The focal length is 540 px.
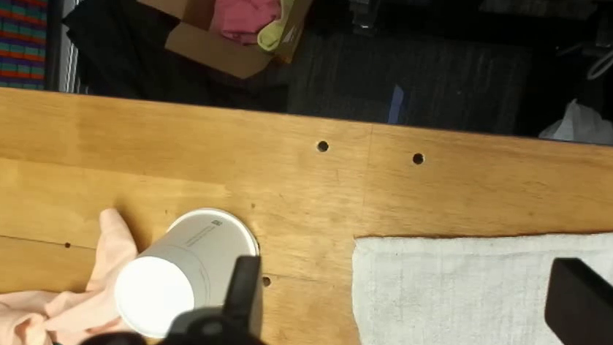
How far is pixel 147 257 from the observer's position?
38.2 cm

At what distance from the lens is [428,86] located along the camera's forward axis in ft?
4.167

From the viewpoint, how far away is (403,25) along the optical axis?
4.145ft

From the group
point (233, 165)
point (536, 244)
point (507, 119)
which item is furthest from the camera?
point (507, 119)

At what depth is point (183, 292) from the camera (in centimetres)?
37.7

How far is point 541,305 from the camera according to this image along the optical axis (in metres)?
0.443

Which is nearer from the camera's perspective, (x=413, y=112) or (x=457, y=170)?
(x=457, y=170)

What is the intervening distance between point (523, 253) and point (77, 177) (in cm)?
41.3

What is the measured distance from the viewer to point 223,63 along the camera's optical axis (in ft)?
3.954

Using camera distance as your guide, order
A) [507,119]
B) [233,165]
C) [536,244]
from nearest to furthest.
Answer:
[536,244]
[233,165]
[507,119]

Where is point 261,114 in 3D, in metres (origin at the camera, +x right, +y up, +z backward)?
(-0.040, 0.051, -0.480)

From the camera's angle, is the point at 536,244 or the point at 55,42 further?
the point at 55,42

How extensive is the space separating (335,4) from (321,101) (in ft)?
0.744

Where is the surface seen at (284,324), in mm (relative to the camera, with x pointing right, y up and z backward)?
(-20, -142, -492)

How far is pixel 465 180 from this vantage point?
44.7 cm

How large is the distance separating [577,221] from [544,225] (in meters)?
0.025

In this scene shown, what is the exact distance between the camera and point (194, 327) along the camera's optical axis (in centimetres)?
11.3

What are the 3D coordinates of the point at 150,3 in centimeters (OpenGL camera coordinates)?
(-32.5, 35.1, -113.5)

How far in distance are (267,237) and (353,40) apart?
89.4cm

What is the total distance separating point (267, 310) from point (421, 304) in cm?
14.2

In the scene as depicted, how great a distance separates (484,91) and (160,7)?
0.739m

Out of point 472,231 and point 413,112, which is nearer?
point 472,231

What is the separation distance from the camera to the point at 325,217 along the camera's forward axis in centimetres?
47.5
